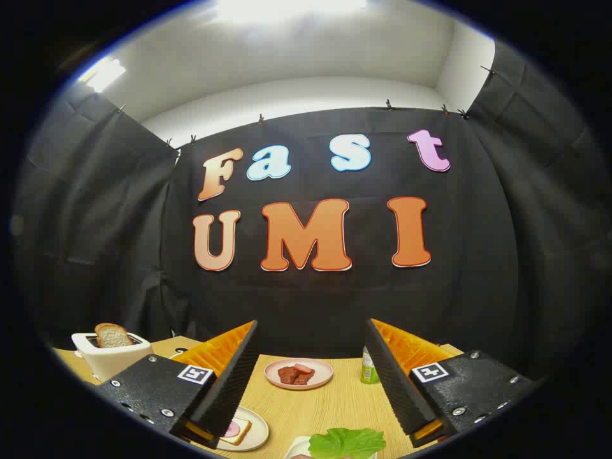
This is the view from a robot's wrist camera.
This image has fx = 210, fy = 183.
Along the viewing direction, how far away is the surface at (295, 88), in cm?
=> 146.5 cm
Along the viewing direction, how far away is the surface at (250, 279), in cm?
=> 86.5 cm
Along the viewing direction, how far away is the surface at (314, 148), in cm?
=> 101.9 cm
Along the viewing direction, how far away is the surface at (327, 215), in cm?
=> 85.3 cm
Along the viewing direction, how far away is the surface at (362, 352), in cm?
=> 65.4 cm
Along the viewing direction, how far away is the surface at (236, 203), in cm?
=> 101.5 cm
